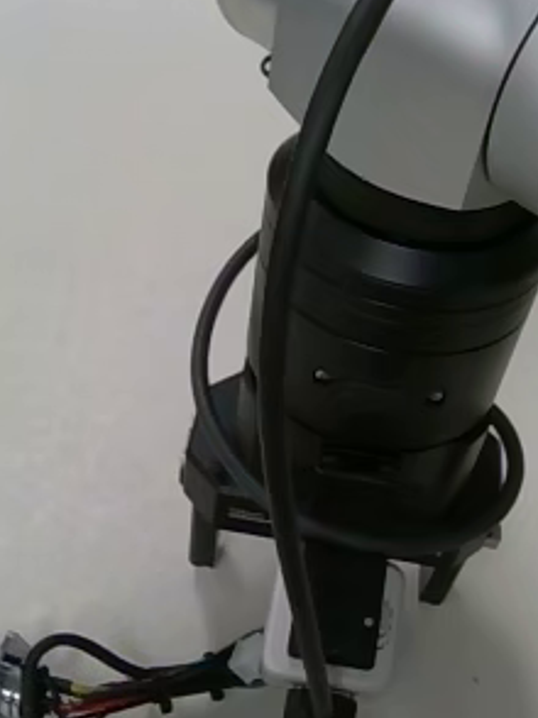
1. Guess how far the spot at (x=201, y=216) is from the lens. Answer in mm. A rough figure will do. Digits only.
576
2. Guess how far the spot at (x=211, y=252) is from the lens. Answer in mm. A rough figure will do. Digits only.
555
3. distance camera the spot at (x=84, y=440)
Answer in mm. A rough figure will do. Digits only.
464
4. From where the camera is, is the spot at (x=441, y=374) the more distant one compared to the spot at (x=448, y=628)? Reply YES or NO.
NO.
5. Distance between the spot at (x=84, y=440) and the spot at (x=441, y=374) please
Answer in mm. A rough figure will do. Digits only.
235
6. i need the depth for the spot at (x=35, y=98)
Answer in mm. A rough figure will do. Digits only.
647
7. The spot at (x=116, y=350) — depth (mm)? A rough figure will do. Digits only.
502
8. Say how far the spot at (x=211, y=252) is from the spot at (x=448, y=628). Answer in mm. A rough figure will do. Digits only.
255
